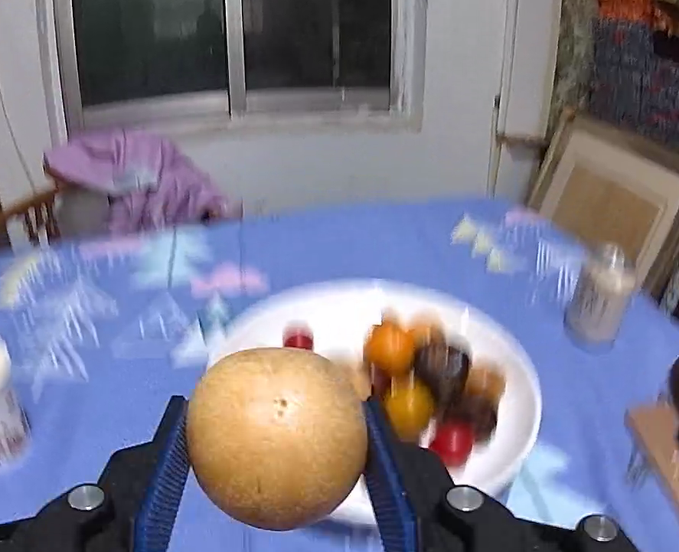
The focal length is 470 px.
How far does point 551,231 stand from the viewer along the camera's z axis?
671 millimetres

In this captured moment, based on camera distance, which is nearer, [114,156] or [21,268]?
[21,268]

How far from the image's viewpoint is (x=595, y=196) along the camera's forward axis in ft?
4.378

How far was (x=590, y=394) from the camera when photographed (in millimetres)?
383

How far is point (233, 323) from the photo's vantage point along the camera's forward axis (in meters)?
0.456

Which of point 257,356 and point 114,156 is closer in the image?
point 257,356

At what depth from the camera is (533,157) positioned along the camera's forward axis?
161.5cm

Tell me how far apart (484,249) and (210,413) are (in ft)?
1.863

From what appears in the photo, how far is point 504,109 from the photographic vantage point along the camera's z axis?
1.510 m

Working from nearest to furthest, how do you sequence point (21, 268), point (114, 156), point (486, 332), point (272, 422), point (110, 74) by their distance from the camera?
point (272, 422), point (486, 332), point (21, 268), point (114, 156), point (110, 74)

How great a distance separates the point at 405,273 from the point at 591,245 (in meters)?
1.058

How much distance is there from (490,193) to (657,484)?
1.503m

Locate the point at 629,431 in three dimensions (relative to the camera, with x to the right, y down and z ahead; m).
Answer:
(0.259, 0.130, 0.341)

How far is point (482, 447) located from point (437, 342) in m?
0.086

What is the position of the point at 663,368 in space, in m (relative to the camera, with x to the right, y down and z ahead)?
(0.350, 0.092, 0.409)

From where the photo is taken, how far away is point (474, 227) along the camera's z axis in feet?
2.202

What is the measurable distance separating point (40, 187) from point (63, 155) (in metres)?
0.352

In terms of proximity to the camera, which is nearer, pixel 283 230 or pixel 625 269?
pixel 625 269

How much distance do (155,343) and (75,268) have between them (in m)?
0.207

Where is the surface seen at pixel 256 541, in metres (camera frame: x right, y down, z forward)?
(-0.047, 0.164, 0.256)

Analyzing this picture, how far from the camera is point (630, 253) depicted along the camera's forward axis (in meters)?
1.179

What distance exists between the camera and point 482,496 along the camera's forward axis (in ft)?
0.254

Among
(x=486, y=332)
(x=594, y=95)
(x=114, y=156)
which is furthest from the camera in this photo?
(x=594, y=95)
